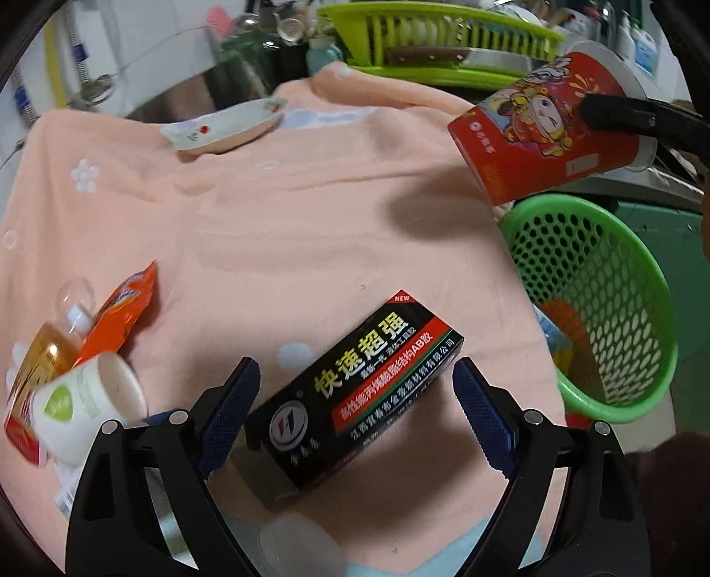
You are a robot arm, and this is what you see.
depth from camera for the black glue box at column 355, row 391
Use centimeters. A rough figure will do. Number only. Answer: 12
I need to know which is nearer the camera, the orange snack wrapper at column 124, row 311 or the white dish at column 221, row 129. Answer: orange snack wrapper
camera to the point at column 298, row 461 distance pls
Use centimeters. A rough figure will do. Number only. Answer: 10
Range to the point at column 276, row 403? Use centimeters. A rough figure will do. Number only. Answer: 12
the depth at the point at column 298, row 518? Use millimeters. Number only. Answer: 101
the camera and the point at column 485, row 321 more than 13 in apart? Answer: no
